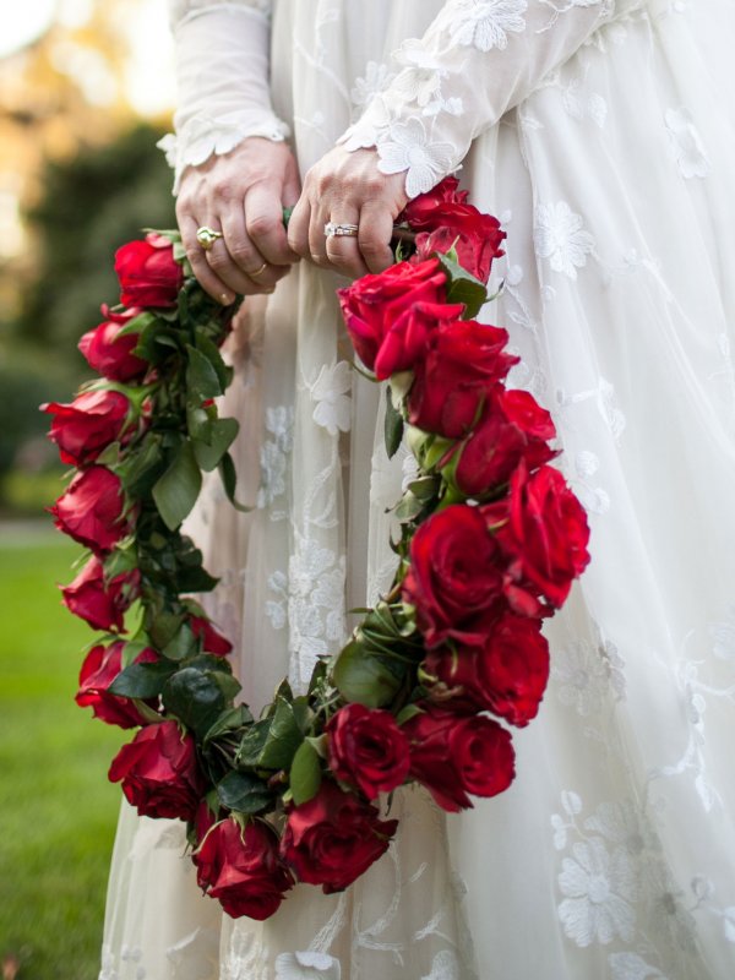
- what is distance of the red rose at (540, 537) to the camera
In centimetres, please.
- 91.9 cm.
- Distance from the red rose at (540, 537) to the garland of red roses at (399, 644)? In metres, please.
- 0.134 m.
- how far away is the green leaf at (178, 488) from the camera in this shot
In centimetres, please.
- 119.7 cm.
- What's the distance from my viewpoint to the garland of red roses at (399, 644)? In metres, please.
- 0.996 m.
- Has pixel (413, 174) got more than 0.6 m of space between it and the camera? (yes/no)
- Yes.
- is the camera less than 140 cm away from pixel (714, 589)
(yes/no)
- Yes.
